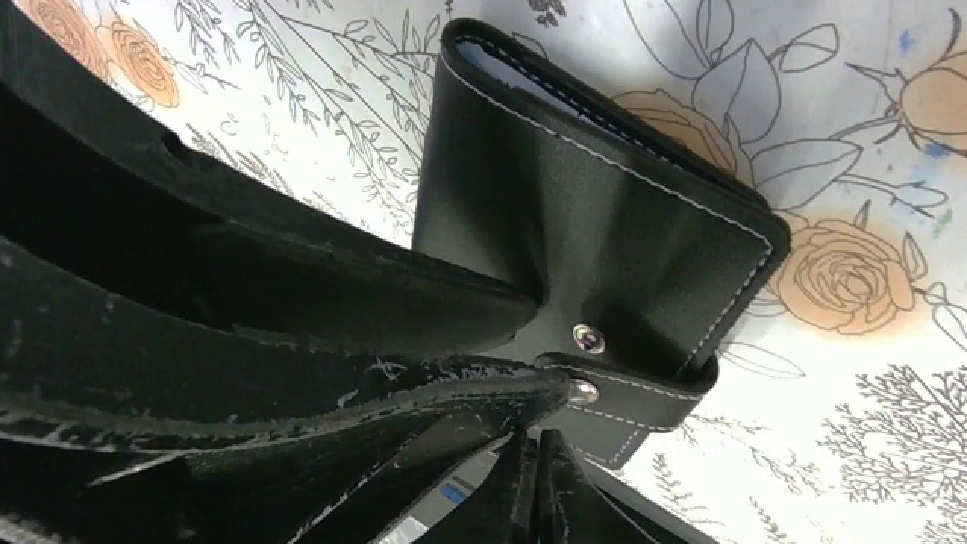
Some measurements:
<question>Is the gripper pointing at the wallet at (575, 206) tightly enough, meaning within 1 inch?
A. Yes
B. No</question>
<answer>B. No</answer>
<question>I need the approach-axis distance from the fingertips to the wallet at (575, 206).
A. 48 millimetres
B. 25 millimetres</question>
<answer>B. 25 millimetres</answer>
